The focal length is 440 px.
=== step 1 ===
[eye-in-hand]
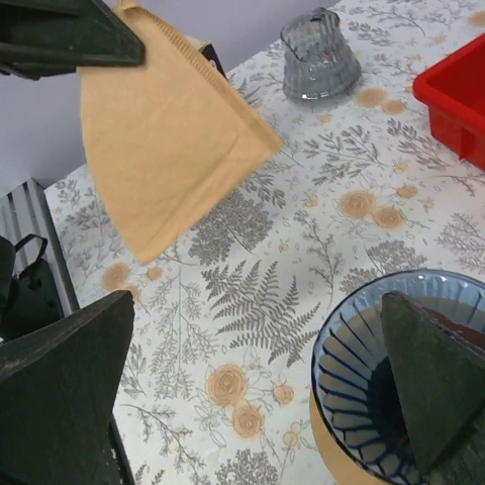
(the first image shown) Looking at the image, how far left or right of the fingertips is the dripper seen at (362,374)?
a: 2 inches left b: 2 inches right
b

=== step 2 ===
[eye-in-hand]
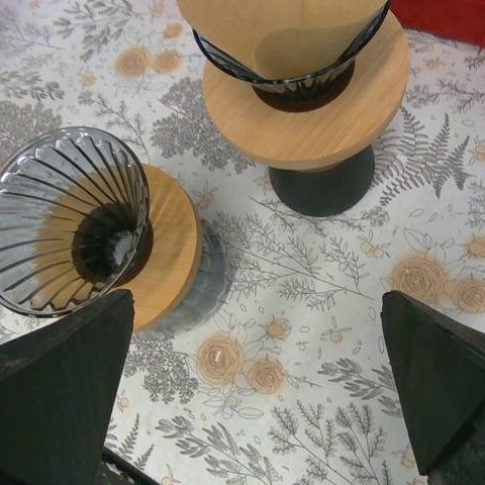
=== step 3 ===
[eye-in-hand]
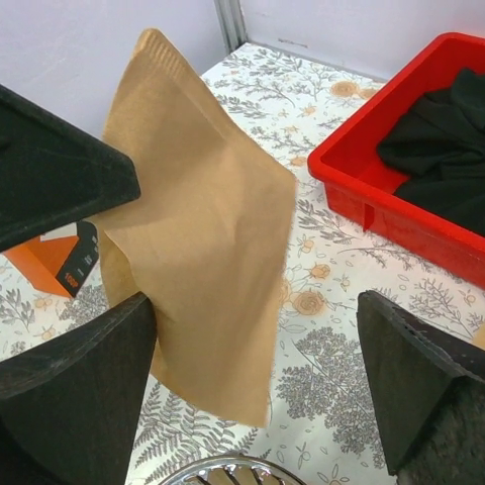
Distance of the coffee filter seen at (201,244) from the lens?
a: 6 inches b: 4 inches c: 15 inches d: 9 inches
a

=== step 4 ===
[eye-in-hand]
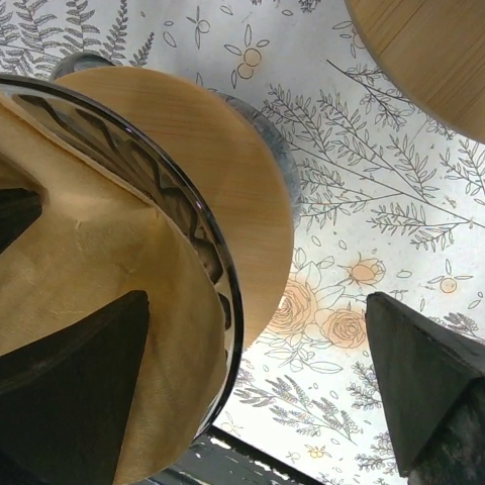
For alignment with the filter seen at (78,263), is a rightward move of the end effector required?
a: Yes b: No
b

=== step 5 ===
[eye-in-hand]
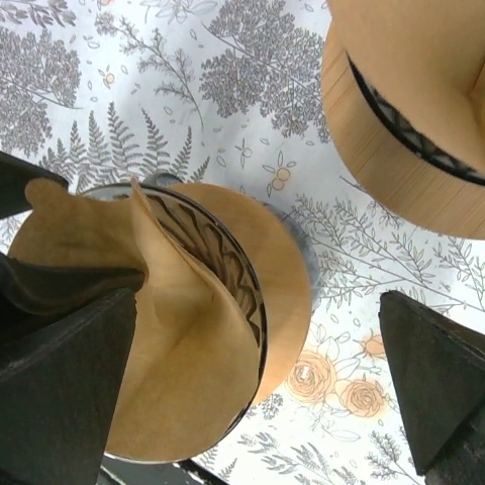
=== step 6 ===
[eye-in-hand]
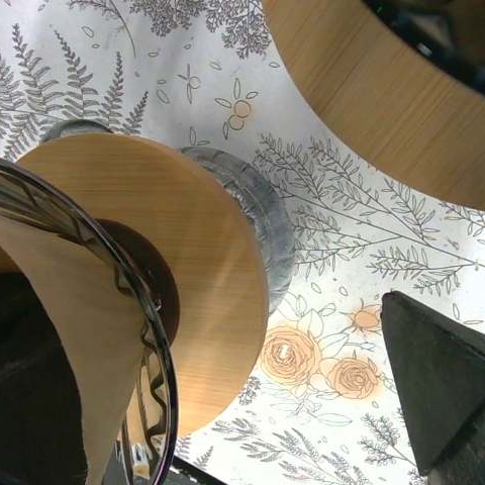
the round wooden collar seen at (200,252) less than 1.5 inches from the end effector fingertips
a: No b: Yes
b

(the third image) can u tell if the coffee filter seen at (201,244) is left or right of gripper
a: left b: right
a

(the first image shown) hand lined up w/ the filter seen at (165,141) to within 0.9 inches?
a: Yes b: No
b

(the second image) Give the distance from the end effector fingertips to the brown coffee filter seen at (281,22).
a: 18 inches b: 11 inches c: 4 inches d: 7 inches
c

